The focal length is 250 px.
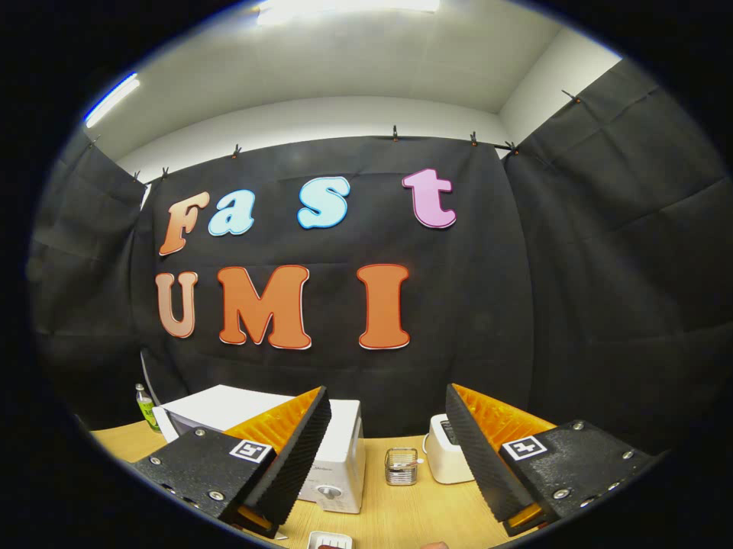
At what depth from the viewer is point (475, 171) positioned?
0.898m

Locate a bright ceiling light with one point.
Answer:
(346, 6)

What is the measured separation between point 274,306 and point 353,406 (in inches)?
17.59

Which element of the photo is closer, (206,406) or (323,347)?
(206,406)

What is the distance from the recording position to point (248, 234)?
828mm

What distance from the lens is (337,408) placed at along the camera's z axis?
0.488 meters

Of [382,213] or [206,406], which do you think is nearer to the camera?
[206,406]

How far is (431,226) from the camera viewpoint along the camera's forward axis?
82.2cm

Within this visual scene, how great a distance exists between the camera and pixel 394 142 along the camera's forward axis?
0.920 metres

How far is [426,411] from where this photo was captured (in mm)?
683

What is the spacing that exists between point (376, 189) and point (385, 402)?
0.852 metres

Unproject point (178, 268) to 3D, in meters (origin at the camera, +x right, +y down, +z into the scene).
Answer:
(-0.792, -0.037, 0.799)

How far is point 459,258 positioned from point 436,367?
0.423 m

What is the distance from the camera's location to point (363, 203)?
84.4cm

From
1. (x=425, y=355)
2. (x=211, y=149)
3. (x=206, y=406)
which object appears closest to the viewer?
(x=206, y=406)

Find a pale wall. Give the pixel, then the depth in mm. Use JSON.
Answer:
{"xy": [323, 122], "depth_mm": 1361}

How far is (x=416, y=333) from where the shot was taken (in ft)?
2.431

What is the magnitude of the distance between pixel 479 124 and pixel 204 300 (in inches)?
87.97

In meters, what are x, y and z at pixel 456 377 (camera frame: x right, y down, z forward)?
(0.293, 0.389, 0.706)
